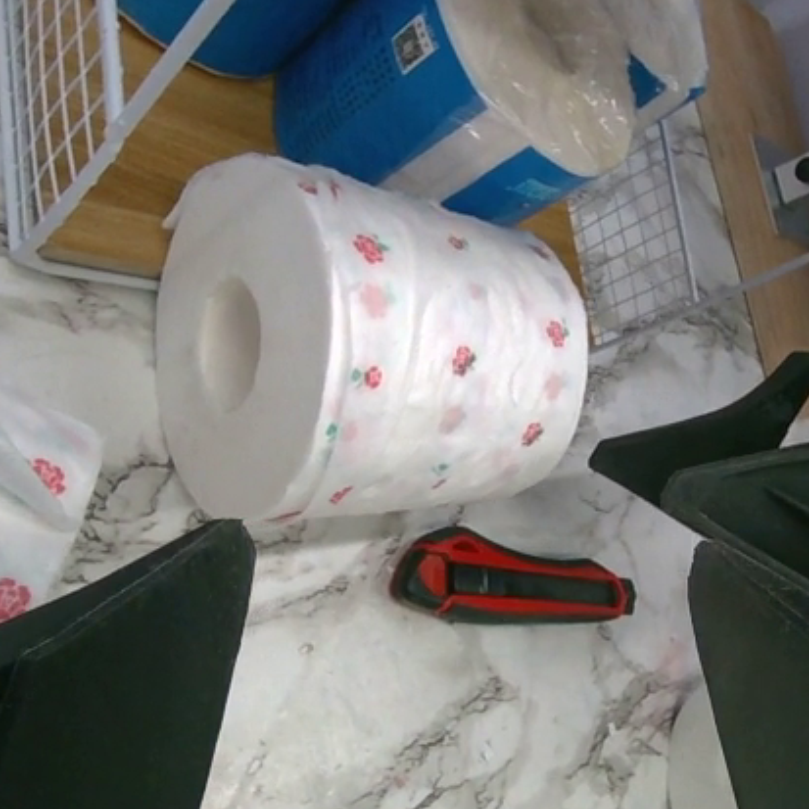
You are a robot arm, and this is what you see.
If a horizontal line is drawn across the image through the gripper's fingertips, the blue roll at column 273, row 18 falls above it.
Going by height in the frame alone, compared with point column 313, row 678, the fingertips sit higher.
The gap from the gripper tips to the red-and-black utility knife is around 18.0 centimeters.
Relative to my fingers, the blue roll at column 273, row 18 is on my left.
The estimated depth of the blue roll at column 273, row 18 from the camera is 27.2 centimeters.
